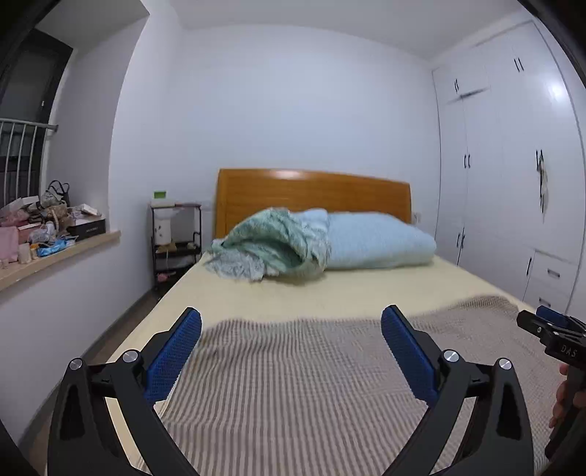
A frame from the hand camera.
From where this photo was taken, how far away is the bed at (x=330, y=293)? 0.929 meters
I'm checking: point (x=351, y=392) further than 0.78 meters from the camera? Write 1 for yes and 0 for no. 0
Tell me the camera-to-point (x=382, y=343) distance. 0.578 meters
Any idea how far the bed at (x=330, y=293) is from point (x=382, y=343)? 0.377 meters
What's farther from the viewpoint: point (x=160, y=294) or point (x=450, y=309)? point (x=160, y=294)
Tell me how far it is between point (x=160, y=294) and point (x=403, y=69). 3.215 meters
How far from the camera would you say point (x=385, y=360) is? 0.503 meters
